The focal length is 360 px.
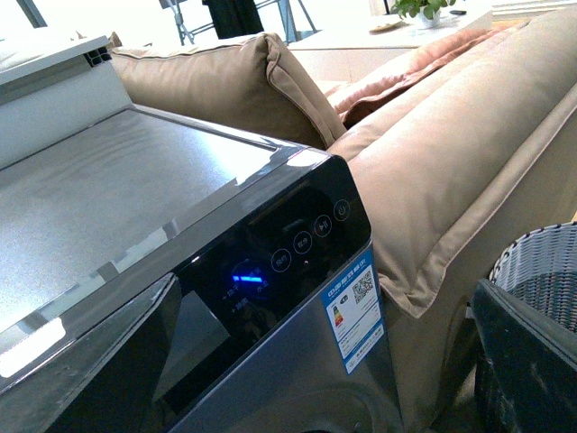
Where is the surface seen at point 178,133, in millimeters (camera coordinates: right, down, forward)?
(-139, -111, 453)

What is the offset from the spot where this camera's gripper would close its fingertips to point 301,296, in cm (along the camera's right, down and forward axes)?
(0.1, 4.3, 19.5)

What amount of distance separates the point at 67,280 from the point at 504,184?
0.57m

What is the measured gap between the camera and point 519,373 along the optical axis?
3.23 inches

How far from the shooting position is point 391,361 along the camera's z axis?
46.0cm

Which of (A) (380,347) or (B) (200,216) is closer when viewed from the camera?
(B) (200,216)

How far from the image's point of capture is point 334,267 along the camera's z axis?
0.31 metres

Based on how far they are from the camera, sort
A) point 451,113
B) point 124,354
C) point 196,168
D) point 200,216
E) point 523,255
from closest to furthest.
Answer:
point 124,354 < point 200,216 < point 196,168 < point 451,113 < point 523,255

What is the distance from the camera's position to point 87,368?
65 mm

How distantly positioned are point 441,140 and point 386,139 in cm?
8.0

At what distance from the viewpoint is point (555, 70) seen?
0.67 metres

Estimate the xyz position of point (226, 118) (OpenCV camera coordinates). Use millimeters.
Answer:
(-117, -196, 684)

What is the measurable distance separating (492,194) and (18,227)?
0.59 metres

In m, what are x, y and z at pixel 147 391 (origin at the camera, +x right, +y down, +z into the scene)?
(-0.033, 0.040, 0.084)

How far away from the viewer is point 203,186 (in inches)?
12.54

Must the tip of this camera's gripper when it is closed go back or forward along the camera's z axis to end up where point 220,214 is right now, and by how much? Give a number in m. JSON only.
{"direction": "forward", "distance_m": 0.166}

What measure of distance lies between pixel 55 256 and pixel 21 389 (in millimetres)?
272

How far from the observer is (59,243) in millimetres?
309

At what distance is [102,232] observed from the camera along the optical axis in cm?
30.2

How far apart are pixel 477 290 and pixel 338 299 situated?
238 millimetres

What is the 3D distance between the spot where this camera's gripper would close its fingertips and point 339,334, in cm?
27.1

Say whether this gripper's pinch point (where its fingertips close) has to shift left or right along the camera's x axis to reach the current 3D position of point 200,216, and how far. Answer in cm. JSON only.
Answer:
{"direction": "left", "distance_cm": 7.7}

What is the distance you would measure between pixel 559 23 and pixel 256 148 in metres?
0.83

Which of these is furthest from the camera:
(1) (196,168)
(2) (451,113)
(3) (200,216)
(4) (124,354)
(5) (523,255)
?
(5) (523,255)

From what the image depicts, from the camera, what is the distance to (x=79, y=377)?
2.49 inches

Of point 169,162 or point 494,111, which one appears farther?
point 494,111

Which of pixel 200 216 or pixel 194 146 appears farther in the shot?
pixel 194 146
